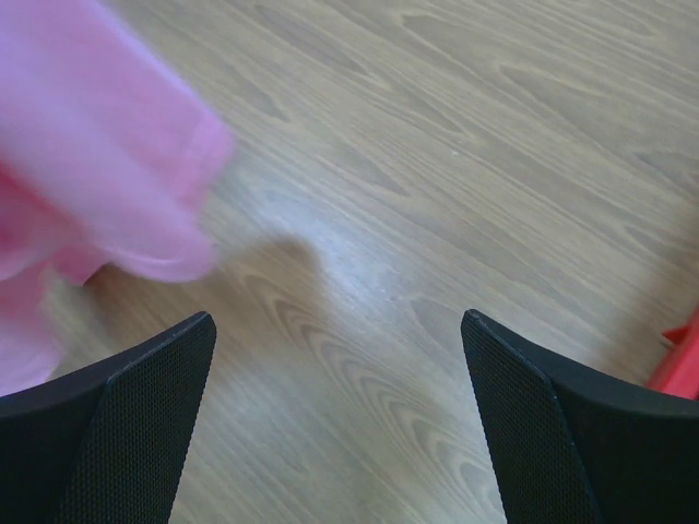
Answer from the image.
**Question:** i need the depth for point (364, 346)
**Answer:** The range from the camera to point (364, 346) is 32.0 cm.

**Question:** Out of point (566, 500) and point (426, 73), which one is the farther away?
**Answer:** As for point (566, 500) and point (426, 73), the farther away is point (426, 73).

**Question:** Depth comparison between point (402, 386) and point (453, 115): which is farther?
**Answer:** Of the pair point (402, 386) and point (453, 115), the one farther out is point (453, 115).

